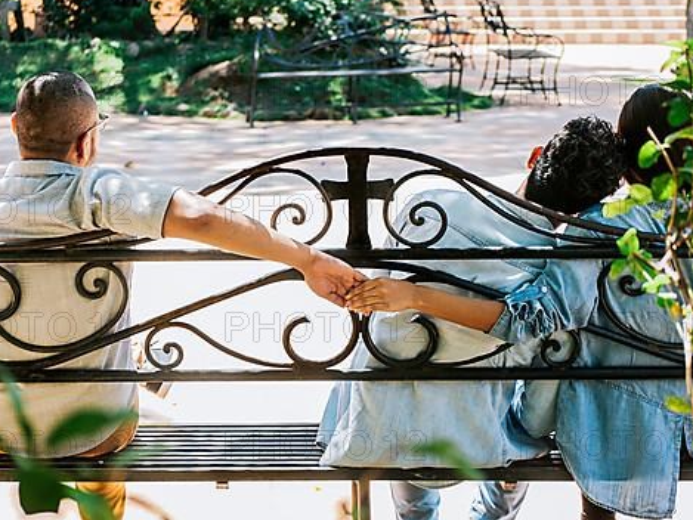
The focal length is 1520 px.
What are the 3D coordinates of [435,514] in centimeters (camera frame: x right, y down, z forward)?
(16, 46, 274)

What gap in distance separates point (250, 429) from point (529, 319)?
70 centimetres

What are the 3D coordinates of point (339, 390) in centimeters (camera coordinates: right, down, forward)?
(-1, 24, 275)

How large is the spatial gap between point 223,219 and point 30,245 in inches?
13.7

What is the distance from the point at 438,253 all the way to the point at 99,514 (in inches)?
62.7

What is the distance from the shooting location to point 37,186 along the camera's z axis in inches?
98.4

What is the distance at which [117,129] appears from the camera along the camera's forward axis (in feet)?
41.4

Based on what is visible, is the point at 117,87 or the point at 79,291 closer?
the point at 79,291

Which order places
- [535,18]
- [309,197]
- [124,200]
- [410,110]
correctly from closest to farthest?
[124,200], [309,197], [410,110], [535,18]

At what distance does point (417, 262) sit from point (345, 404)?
320 millimetres

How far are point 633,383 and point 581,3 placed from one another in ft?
61.4

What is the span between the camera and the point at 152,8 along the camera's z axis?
55.3 feet

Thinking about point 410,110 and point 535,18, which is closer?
point 410,110

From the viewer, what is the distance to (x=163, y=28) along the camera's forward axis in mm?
16922

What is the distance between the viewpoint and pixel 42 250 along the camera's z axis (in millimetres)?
2465

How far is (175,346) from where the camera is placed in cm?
253

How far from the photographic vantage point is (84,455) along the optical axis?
264 cm

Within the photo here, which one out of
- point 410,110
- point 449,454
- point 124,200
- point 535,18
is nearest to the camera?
point 449,454

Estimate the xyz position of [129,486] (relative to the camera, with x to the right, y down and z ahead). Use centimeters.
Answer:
(-53, 56, 374)

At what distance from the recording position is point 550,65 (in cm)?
1711

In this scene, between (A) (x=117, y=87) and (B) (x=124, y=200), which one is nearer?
(B) (x=124, y=200)

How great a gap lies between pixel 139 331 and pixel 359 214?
411 millimetres

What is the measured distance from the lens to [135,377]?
2.58 metres
